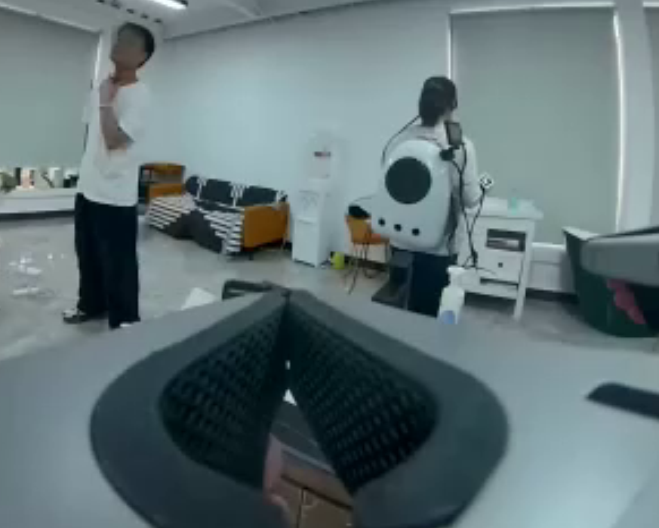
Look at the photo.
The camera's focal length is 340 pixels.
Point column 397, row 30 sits 274 centimetres from the camera.
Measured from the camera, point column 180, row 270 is 287 centimetres away.
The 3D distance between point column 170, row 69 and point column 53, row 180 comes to 229 centimetres.
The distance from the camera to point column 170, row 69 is 399 centimetres.
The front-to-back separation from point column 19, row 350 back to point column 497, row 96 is 122 centimetres.
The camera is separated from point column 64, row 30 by 270 centimetres.
